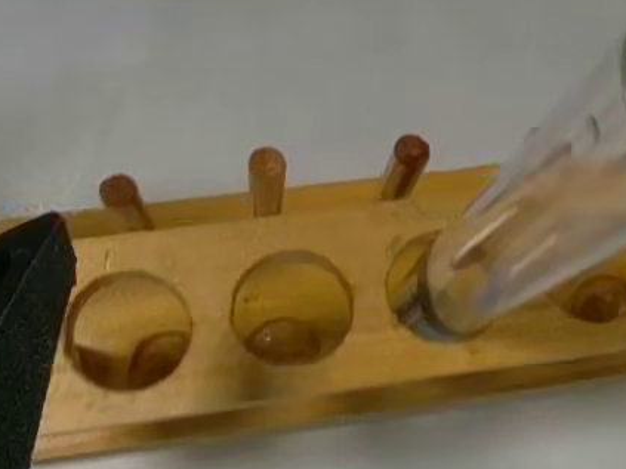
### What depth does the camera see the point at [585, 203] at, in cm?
Estimated at 10.0 centimetres.

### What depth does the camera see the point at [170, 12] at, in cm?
Estimated at 28.8 centimetres.

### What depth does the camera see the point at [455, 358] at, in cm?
Estimated at 17.5 centimetres.

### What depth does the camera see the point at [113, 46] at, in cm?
Estimated at 28.5 centimetres.

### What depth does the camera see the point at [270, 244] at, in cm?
Estimated at 17.8 centimetres.

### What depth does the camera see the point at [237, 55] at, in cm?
Estimated at 28.5 centimetres.

